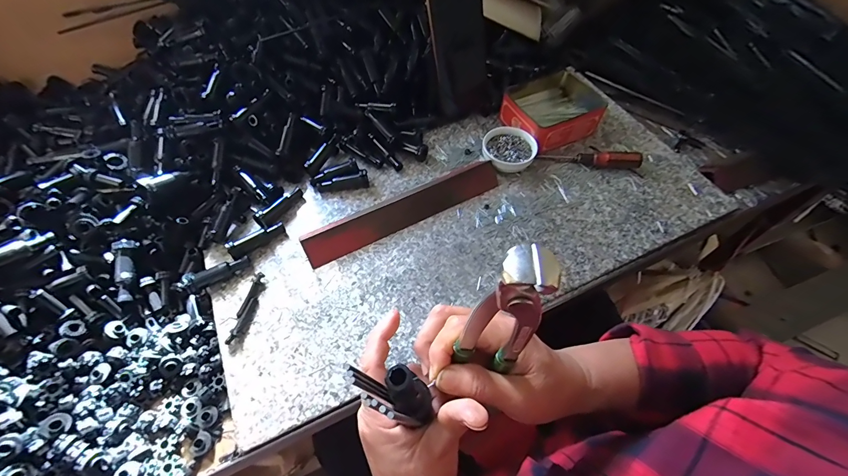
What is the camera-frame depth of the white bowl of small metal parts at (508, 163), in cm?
49.3
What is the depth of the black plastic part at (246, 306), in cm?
37.4
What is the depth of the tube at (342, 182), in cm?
46.4
